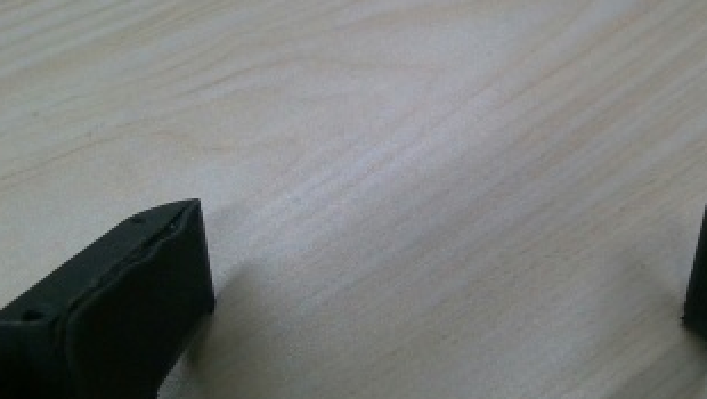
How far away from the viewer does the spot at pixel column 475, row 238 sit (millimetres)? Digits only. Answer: 101
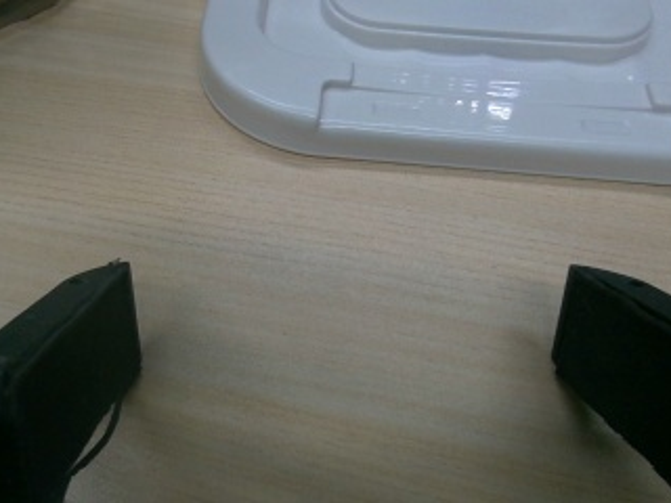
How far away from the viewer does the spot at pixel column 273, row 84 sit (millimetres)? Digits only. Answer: 118
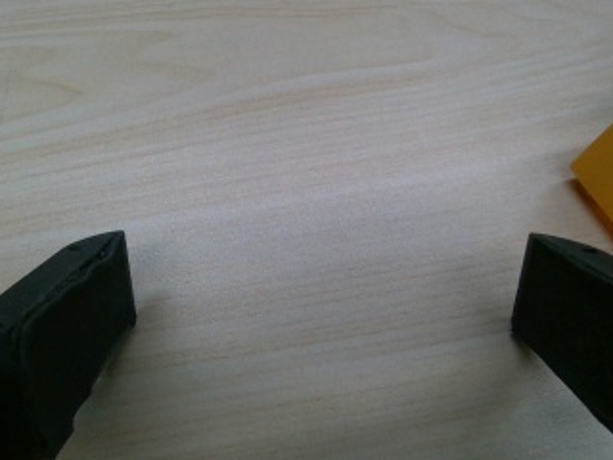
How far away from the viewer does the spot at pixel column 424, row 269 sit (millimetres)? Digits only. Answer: 105
